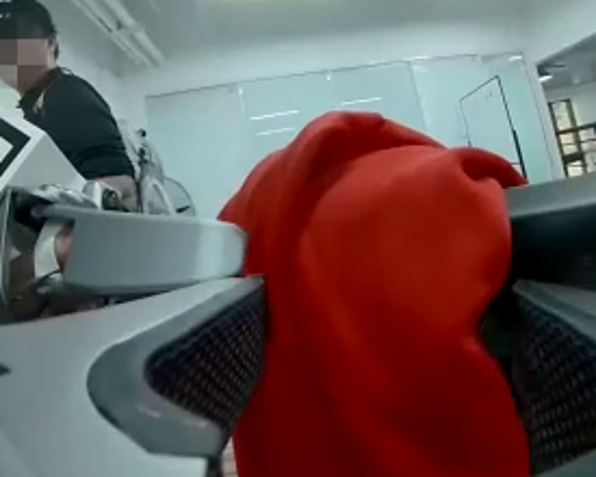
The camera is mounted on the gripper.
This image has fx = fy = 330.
Depth estimate for the spot at (558, 165), please. Report lengths in cm. Leave out the unit.
Answer:
431
Distance of the spot at (423, 48) from the lens (cm)? Leave out the unit.
Answer:
389
Checking: how far is the spot at (176, 29) from my camera right now (cm)? Leave out the unit.
Answer:
371
From this vantage point, how far off is the spot at (480, 55) (cm)? Leave out the unit.
Answer:
392
Is the spot at (200, 129) out past 600 centimeters from the camera?
Answer:
No
Tell me the distance between the camera and the spot at (144, 85). Report lengths in cm. Leave out the unit.
Answer:
384
How far is the spot at (525, 137) from where the picture was taken (cm)? Leave out the unit.
Answer:
421
